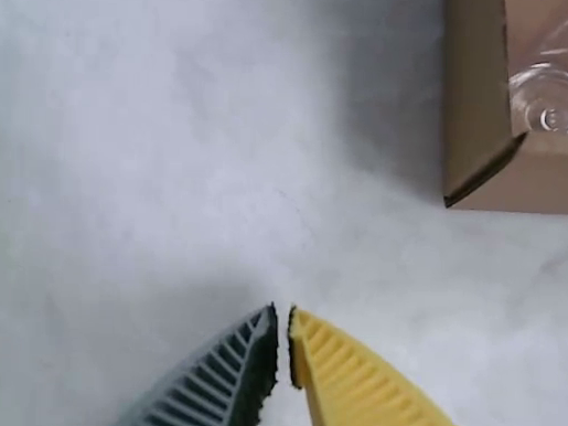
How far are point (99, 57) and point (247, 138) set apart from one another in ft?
0.206

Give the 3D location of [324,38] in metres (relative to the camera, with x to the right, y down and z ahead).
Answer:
(0.015, -0.064, 0.186)

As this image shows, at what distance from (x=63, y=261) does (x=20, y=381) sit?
4.0 cm

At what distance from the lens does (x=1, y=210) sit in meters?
0.177

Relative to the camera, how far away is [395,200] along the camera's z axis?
17.5 centimetres

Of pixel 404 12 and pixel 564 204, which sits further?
pixel 404 12

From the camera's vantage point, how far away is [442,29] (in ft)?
0.621

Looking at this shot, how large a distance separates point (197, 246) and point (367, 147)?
7.0 centimetres

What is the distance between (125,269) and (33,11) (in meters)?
0.102

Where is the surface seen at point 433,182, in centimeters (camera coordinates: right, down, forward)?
(5.4, -1.1, 17.7)

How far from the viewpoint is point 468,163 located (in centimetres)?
14.0

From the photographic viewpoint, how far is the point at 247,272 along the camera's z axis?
171mm

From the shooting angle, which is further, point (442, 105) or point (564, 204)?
point (442, 105)

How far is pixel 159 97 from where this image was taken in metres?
0.182

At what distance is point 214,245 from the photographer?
173 mm

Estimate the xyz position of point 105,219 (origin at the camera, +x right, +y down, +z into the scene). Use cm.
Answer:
(-6.1, 0.2, 17.3)

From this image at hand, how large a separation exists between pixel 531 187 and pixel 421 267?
5.0 centimetres

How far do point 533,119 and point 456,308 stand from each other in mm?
75

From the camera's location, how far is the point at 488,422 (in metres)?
0.157

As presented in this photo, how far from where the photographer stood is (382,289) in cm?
16.9
